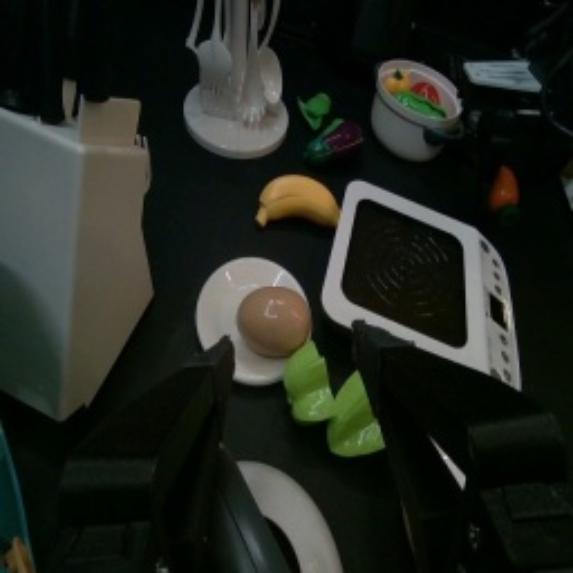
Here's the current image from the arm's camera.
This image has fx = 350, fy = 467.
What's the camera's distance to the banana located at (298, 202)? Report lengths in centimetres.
The banana located at (298, 202) sits about 33.0 cm away.
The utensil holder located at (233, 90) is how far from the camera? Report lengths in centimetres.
37.5 cm from the camera.
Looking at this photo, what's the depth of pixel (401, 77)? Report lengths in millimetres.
The depth is 419 mm.
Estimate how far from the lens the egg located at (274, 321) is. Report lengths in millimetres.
Roughly 249 mm from the viewpoint.
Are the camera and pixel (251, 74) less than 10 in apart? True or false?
false
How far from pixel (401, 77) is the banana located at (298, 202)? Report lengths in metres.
It's about 0.202 m.
